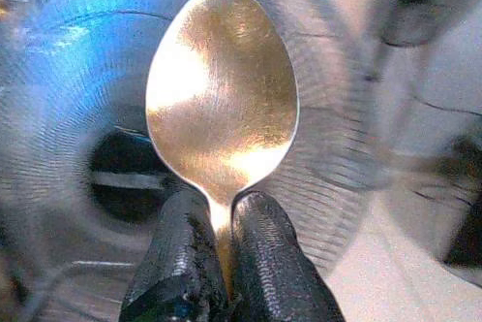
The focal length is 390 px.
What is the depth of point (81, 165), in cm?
41.2
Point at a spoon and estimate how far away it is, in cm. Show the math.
Location: (222, 96)
Endpoints: (146, 108), (280, 161)
Apparent size = √((280 − 146)² + (161 − 108)²) = 144 px
Physical size ≈ 4.1 cm
Distance = focal length × physical size ÷ apparent size = 390 × 4.1 ÷ 144 = 11.1 cm
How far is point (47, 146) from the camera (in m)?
0.408
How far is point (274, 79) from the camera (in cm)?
11.4
